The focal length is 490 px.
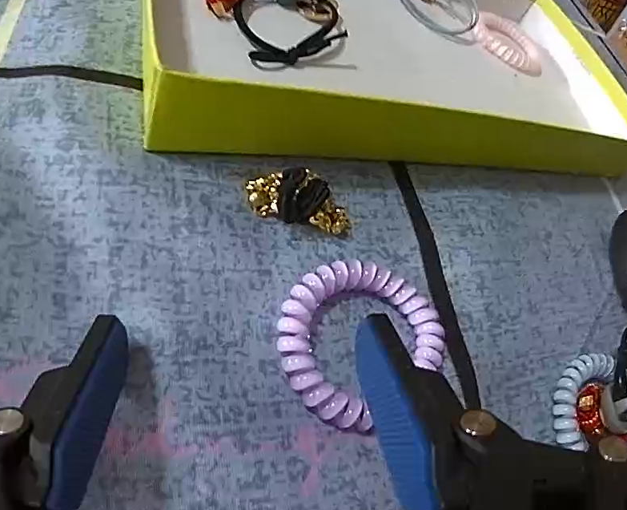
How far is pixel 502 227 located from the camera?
193mm

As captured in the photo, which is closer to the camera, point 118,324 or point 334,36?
point 118,324

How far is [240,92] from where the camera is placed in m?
0.134

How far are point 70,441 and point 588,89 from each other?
1.098ft

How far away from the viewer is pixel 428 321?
154 millimetres

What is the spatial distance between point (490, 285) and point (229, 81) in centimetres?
11.6

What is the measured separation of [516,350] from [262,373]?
9.4 cm

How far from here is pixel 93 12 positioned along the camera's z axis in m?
0.170

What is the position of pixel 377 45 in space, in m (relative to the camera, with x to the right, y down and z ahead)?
(0.034, -0.101, 0.224)

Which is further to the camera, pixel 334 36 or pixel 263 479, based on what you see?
pixel 334 36

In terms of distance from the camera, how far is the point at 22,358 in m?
0.106

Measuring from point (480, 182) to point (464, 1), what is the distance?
167 mm

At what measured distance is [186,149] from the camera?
0.151 metres

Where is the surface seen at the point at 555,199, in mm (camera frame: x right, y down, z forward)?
(119, -24, 220)

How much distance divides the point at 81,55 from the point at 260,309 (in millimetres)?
114

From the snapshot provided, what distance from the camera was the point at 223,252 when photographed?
0.469 feet

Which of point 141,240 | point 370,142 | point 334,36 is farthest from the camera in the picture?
point 334,36

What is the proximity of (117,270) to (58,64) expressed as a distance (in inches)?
3.36

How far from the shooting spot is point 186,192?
14.7 cm

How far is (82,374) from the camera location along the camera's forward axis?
3.46 inches

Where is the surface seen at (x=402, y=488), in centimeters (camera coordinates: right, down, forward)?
(1.7, 4.3, 8.3)

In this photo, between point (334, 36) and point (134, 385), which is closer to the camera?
point (134, 385)

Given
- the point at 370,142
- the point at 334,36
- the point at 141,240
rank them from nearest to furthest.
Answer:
the point at 141,240
the point at 370,142
the point at 334,36
